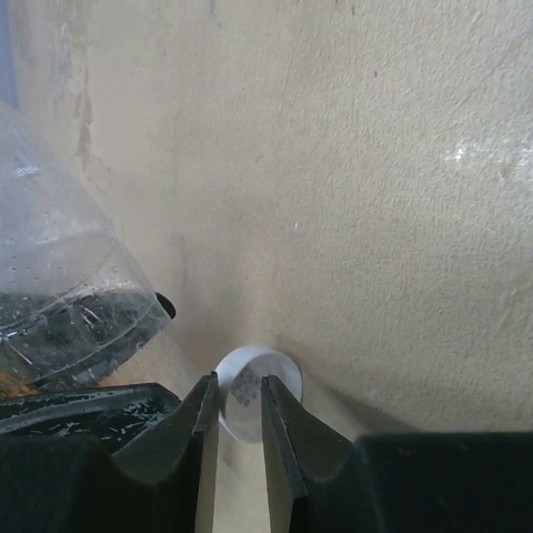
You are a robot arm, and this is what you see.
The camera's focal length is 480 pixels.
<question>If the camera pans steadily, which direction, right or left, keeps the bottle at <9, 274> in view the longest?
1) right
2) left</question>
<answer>2</answer>
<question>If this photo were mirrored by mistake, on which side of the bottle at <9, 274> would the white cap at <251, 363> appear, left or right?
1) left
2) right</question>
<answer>1</answer>
